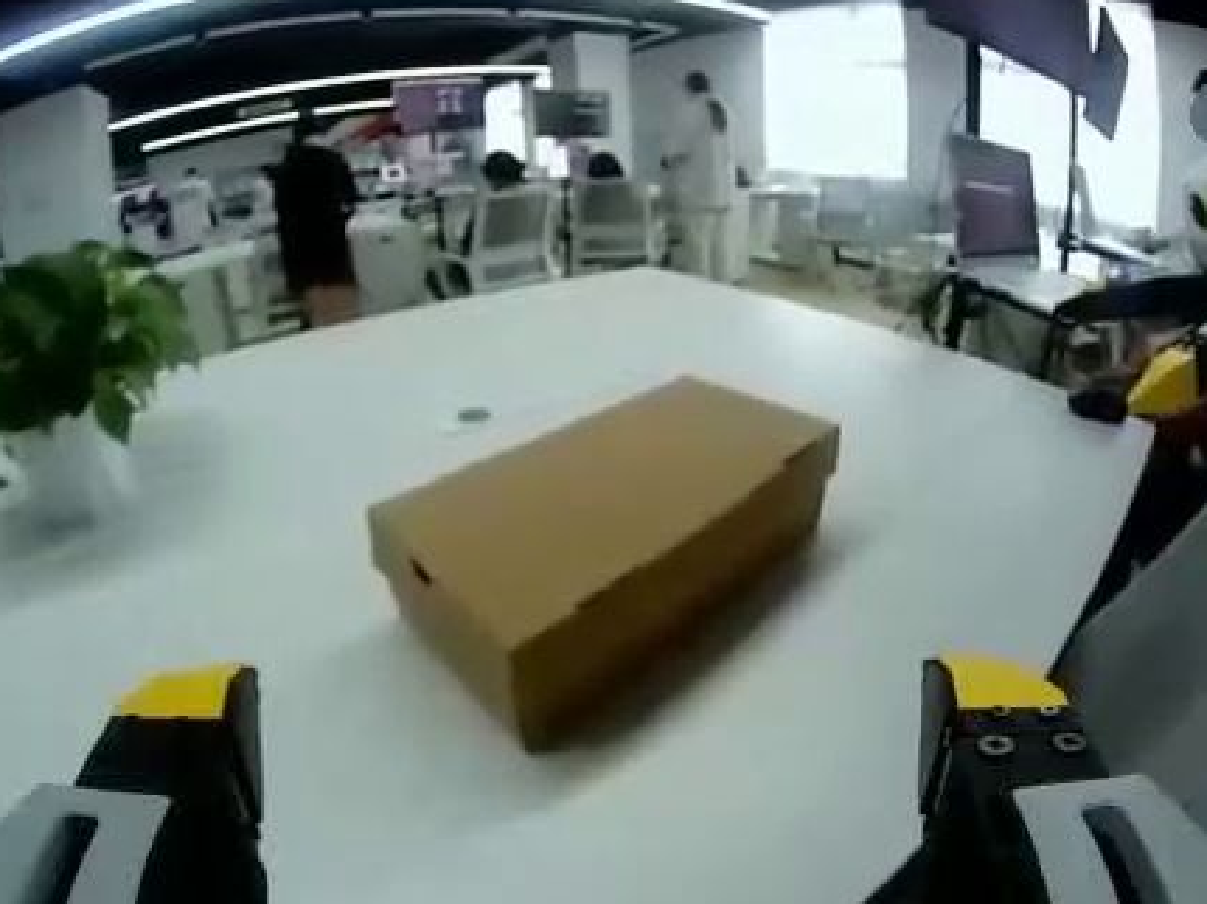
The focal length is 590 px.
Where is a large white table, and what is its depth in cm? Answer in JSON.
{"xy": [318, 863], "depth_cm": 20.5}
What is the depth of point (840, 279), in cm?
447.6
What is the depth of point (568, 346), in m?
0.89
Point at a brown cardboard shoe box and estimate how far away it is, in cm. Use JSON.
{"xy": [604, 540], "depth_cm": 31.2}
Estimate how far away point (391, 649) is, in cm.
35.2
